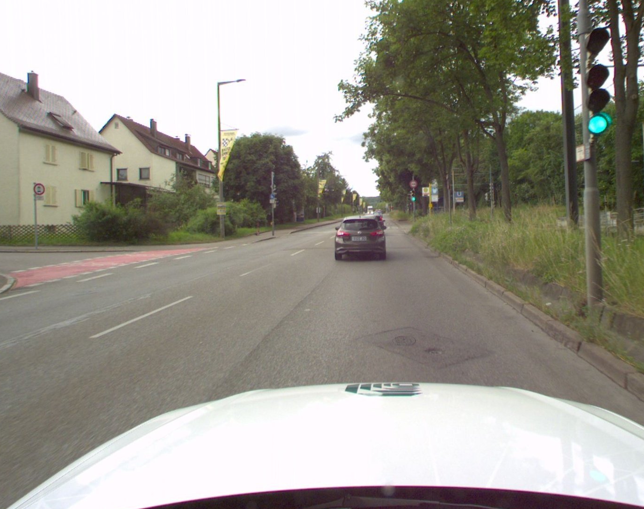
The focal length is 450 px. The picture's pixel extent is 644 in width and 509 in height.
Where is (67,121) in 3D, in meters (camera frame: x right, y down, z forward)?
(-19.83, -10.48, 37.79)

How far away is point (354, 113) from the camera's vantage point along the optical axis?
16257 millimetres

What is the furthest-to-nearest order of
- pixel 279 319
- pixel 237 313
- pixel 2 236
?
pixel 2 236 > pixel 237 313 > pixel 279 319

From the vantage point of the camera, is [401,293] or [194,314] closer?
[194,314]

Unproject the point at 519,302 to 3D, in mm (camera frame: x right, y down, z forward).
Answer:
(3093, 743, 6839)

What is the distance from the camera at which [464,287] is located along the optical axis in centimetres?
914

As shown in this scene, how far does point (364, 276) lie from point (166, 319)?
516 centimetres

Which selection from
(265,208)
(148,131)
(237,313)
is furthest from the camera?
(148,131)

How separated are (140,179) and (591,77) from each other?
49721 millimetres

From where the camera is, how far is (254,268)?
14.3m

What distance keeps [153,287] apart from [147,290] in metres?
0.63

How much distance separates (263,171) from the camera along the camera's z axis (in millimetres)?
45913

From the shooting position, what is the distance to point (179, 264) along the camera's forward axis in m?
17.0

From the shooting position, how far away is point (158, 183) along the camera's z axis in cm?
4892

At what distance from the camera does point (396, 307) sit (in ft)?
24.1

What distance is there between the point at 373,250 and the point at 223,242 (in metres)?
18.2

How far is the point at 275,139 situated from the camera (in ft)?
161

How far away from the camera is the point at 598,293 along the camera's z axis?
5316mm

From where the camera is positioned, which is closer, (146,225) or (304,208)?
(146,225)

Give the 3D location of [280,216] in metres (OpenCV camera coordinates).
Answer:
(-4.98, -4.93, 58.81)

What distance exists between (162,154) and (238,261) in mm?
40541

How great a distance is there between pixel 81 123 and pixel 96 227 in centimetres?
1857
